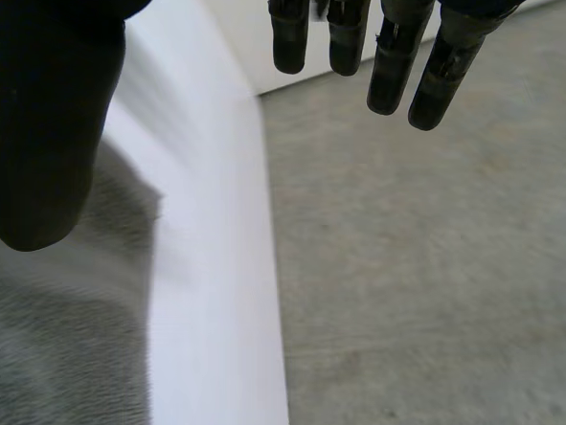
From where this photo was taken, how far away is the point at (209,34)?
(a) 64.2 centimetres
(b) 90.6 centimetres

(a)

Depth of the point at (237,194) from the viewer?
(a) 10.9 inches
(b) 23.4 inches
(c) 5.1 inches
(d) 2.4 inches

(b)

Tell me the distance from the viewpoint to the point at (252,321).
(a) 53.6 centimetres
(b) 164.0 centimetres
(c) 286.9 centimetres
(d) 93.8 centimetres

(a)

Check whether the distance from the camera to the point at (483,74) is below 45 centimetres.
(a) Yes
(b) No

(b)

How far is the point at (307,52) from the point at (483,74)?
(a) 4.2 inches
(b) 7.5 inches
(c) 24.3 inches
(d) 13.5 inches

(d)

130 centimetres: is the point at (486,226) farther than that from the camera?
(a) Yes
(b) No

(b)

